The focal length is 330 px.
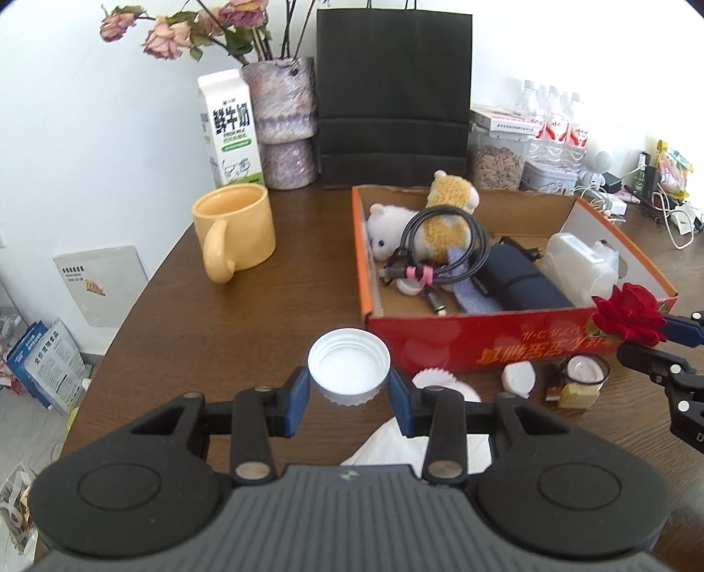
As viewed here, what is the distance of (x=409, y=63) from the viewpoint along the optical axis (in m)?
0.43

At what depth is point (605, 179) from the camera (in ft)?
1.91

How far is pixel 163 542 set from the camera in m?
0.04

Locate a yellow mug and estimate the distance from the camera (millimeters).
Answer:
(236, 229), 343 millimeters

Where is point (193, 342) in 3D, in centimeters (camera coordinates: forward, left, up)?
(29.1, 15.2, -4.7)

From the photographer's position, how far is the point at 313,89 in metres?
0.48

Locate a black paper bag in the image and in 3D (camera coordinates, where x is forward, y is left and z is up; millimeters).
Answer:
(394, 97), at (465, -72, 321)

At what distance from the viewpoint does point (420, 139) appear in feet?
1.66

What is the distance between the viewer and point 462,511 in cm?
4.7

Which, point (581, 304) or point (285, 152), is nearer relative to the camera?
point (581, 304)

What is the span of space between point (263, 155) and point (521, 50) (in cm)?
56.5

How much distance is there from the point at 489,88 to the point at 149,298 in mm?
695

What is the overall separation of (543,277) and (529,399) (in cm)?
13.2

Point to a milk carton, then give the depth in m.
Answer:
(231,128), 0.443 m

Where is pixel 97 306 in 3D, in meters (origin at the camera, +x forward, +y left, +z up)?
(0.911, 0.895, -0.044)

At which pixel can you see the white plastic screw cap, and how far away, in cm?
[349,368], 15.0 cm

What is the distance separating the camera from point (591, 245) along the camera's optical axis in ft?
1.15

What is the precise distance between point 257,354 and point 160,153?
2.030ft

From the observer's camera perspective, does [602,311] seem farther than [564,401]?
No

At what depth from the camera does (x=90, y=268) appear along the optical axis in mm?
809
